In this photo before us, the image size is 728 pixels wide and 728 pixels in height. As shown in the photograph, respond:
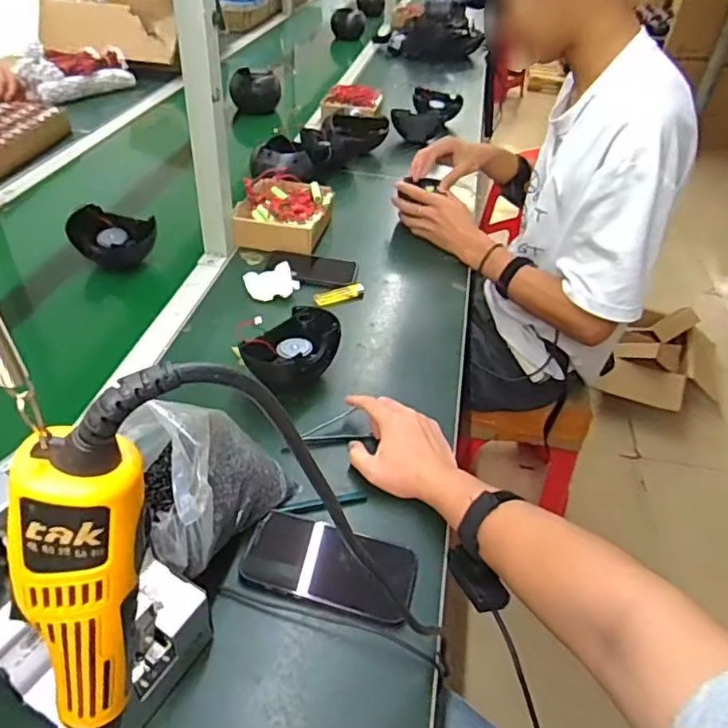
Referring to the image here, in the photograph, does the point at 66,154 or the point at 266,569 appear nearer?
the point at 266,569

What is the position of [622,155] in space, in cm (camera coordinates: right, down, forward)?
(34.0, -27.4, 76.7)

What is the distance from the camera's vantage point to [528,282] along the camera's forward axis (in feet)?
3.052

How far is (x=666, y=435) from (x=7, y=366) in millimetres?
1834

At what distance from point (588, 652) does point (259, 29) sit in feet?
8.116

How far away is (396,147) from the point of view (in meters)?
1.428

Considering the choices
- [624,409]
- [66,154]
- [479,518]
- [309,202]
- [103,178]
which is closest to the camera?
[479,518]

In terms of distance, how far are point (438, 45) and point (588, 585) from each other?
2056 mm

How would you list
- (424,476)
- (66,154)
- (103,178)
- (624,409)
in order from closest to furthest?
(424,476)
(66,154)
(624,409)
(103,178)

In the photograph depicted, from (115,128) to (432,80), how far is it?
1140 millimetres

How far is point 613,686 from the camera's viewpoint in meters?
0.383

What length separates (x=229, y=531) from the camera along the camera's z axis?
1.746ft

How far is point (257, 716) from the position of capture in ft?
1.528

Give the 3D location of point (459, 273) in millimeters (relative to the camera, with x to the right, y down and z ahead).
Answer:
(158, -150, 967)

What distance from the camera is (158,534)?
0.474 m

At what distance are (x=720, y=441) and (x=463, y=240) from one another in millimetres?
1284

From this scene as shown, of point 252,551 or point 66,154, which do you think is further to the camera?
point 66,154

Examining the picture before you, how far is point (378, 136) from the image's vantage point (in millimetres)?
1302

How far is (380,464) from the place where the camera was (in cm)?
62.7

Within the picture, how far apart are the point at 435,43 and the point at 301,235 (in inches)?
57.31

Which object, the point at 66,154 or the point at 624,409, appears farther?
the point at 624,409

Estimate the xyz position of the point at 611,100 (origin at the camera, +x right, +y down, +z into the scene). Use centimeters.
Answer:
(34.7, -37.0, 81.9)

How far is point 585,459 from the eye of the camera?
1.664 meters
